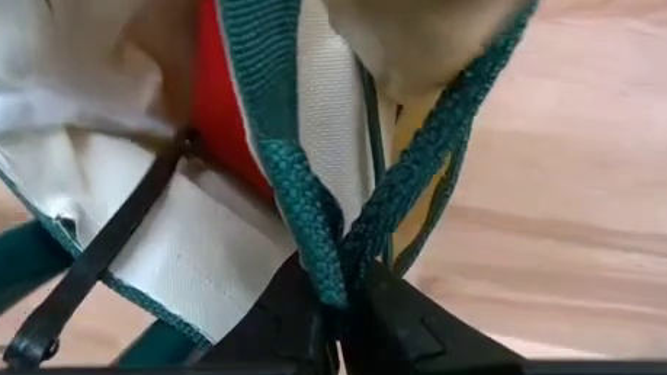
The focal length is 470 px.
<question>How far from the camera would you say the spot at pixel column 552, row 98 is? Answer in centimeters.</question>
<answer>about 19.2 cm</answer>
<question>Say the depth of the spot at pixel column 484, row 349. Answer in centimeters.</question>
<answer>about 6.3 cm</answer>
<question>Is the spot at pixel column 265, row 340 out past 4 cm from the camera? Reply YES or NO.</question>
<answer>YES</answer>
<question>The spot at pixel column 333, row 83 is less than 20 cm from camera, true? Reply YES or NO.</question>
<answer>YES</answer>
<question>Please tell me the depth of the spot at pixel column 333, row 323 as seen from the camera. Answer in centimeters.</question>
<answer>about 8.1 cm</answer>
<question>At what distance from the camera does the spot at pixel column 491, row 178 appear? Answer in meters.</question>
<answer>about 0.203 m</answer>
